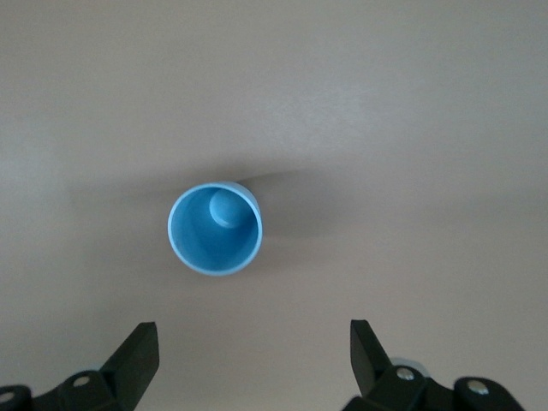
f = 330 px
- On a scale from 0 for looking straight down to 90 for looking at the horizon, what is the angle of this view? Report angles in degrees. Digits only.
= 10
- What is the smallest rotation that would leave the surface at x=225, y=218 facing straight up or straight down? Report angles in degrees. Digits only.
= 2
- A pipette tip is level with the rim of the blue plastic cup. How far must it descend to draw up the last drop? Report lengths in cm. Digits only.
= 10.7
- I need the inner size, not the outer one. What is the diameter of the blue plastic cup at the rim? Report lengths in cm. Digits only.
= 7.2
